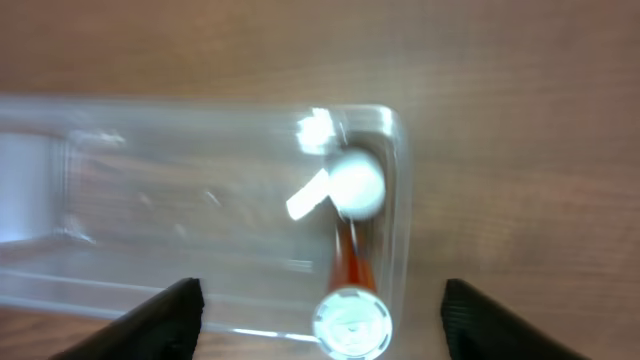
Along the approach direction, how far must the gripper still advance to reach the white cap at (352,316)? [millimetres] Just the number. 38
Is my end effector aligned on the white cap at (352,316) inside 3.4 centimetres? no
